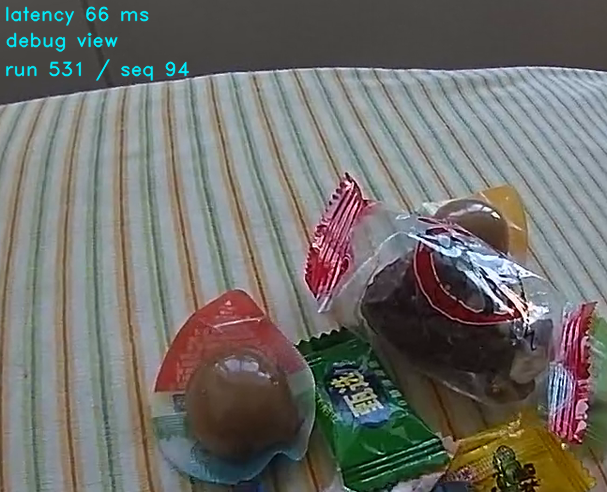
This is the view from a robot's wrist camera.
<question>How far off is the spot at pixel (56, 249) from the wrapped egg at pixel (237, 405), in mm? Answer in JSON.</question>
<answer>{"result_mm": 86}</answer>
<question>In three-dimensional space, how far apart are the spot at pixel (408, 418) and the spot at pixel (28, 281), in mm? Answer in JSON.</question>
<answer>{"result_mm": 115}</answer>
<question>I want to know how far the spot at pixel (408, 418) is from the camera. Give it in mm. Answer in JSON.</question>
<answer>{"result_mm": 128}</answer>
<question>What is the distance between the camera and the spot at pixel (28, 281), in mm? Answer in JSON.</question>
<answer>{"result_mm": 159}</answer>
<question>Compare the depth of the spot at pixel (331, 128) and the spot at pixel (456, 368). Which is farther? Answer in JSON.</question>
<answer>{"result": "spot at pixel (331, 128)"}</answer>
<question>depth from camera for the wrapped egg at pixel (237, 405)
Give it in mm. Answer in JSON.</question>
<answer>{"result_mm": 122}</answer>
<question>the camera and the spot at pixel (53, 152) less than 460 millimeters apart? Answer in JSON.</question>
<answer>{"result": true}</answer>
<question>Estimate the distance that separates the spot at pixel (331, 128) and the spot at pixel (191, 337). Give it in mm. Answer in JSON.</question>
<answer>{"result_mm": 121}</answer>
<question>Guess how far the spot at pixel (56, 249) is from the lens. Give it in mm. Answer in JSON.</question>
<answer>{"result_mm": 169}</answer>
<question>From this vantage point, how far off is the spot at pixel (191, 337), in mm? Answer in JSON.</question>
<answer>{"result_mm": 136}</answer>
